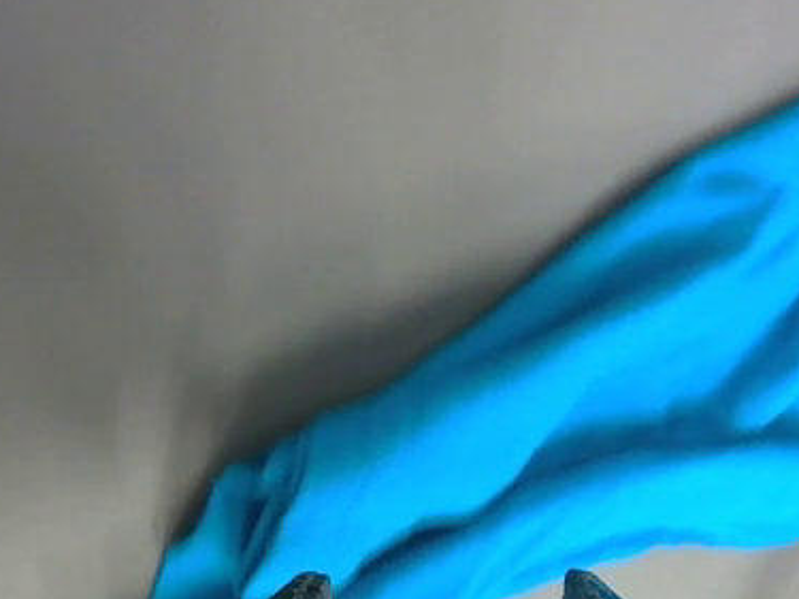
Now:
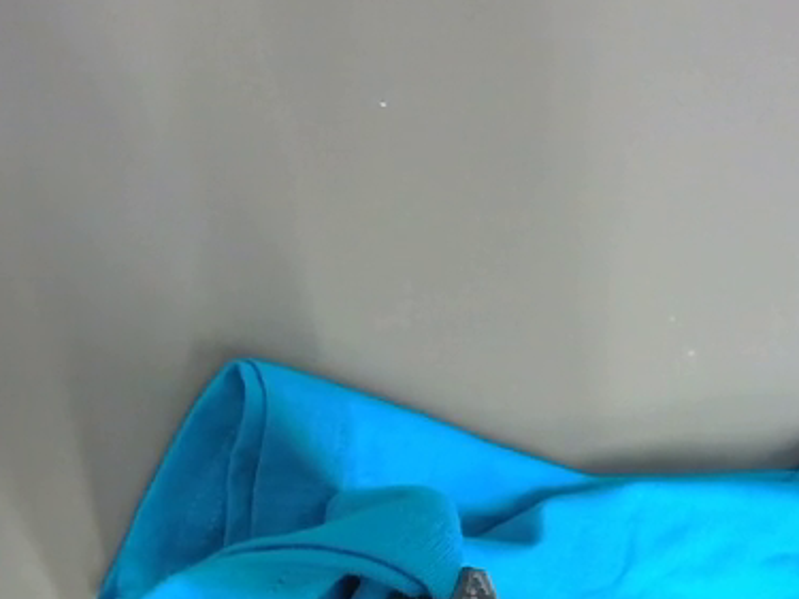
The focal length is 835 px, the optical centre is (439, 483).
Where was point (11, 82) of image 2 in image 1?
out of view
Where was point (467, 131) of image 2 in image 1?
out of view
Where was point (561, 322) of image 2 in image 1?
out of view
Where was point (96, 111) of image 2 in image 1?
out of view
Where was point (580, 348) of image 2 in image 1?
out of view
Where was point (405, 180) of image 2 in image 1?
out of view
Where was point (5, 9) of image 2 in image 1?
out of view
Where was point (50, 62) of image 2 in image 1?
out of view
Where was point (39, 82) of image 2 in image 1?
out of view
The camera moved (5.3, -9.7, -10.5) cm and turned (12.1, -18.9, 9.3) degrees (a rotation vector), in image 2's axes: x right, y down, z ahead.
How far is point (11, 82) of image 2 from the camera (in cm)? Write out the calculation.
In image 1: out of view, so can't triangulate
Depth: about 17.0 cm
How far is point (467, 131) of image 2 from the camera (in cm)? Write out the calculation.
In image 1: out of view, so can't triangulate
Depth: about 21.9 cm
